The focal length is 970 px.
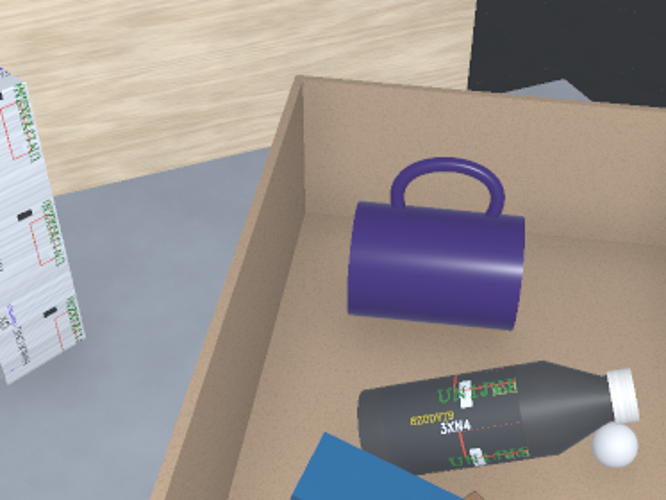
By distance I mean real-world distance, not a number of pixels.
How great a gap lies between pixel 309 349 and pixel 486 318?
121mm

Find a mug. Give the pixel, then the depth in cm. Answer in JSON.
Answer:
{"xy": [436, 256], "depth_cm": 62.3}

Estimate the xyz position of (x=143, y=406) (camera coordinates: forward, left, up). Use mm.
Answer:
(619, 119, -99)

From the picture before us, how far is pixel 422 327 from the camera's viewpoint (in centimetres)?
67.1

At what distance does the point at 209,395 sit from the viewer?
0.489 m

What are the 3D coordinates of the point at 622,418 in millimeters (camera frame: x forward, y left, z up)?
(516, -158, -92)

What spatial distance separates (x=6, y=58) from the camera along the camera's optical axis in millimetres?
911

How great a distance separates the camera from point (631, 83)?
86.62 inches

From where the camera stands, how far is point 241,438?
1.927 ft

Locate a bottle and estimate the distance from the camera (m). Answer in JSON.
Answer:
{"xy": [491, 415], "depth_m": 0.519}

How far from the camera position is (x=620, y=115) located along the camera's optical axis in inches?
26.75

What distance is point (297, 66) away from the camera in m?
1.045

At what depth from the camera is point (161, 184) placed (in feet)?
2.644
